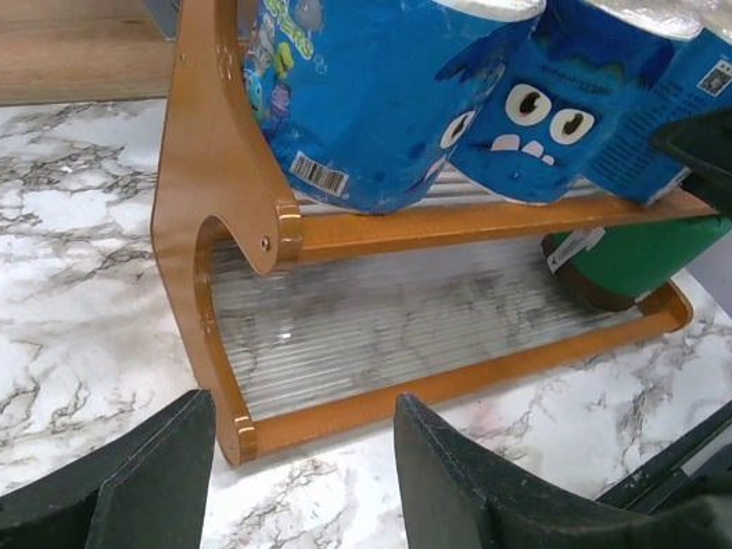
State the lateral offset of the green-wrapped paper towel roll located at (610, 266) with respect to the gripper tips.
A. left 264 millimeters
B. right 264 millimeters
B

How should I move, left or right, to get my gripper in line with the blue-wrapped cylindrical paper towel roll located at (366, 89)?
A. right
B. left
A

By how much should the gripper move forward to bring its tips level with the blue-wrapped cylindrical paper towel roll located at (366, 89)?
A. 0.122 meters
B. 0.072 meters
A

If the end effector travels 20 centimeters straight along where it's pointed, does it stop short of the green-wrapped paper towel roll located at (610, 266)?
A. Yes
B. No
A

